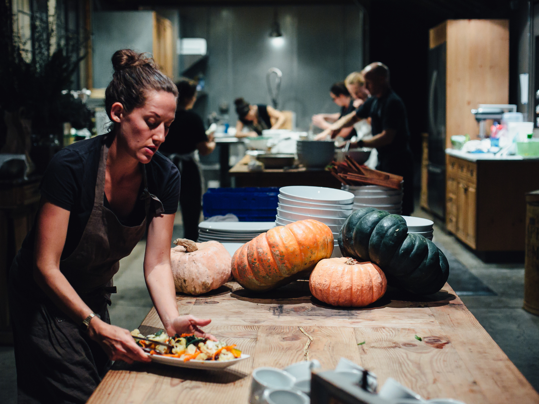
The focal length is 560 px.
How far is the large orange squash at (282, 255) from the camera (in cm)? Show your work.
Edge pixels: (234, 278), (330, 230)
Physical size ~ 37.2 cm
Apparent size = sqrt((330 - 234)**2 + (278 - 230)**2) = 107 px
Depth = focal length * physical size / apparent size = 560 * 37.2 / 107 = 194.7 cm
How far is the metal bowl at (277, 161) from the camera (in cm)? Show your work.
Edge pixels: (256, 158), (294, 158)
Physical size ~ 28.9 cm
Apparent size = 294 - 256 = 38 px
Depth = focal length * physical size / apparent size = 560 * 28.9 / 38 = 425.9 cm
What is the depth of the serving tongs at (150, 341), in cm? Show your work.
Edge pixels: (131, 335), (172, 348)
Physical size ~ 10.7 cm
Apparent size = sqrt((172 - 131)**2 + (348 - 335)**2) = 43 px
Depth = focal length * physical size / apparent size = 560 * 10.7 / 43 = 139.3 cm
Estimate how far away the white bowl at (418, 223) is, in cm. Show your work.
Edge pixels: (405, 219), (433, 223)
Physical size ~ 11.1 cm
Apparent size = sqrt((433 - 405)**2 + (223 - 219)**2) = 28 px
Depth = focal length * physical size / apparent size = 560 * 11.1 / 28 = 222.0 cm
